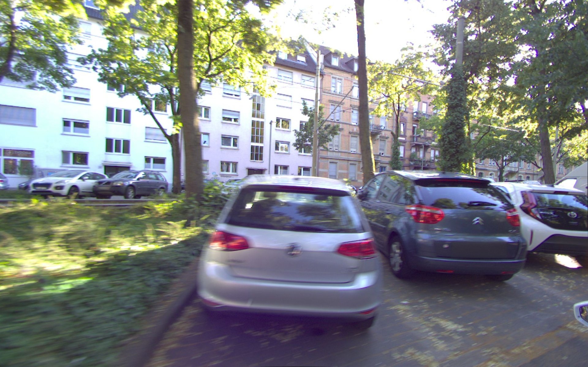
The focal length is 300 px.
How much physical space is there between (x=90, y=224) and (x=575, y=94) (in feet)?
35.2

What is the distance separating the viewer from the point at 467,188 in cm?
429

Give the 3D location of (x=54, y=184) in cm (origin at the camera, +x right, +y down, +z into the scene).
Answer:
(-1149, -7, 1432)

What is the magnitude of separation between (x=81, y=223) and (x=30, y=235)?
1.94ft

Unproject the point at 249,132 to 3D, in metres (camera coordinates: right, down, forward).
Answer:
(-5.40, -5.86, 34.49)

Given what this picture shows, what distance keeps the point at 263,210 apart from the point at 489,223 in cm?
327

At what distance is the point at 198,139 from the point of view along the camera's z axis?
733 cm

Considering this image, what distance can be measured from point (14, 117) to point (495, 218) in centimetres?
3355

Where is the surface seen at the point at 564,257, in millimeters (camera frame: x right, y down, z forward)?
(5480, 1409, 6168)

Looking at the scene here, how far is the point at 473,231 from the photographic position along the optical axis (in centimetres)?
415

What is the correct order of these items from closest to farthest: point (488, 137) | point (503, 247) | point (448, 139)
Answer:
point (503, 247) → point (448, 139) → point (488, 137)

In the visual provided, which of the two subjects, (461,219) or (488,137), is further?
(488,137)

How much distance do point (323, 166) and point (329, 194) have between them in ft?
121

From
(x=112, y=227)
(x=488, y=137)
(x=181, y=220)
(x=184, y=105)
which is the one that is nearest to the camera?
(x=112, y=227)

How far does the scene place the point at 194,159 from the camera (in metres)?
7.23

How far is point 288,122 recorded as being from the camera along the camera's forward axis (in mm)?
37027

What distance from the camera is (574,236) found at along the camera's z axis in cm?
525

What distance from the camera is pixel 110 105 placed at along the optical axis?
92.1 feet

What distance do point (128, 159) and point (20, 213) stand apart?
25865 mm

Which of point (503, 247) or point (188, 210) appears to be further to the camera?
point (188, 210)

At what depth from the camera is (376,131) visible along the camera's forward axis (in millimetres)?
42406

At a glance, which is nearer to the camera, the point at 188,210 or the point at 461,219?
the point at 461,219

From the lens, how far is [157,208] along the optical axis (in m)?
7.81
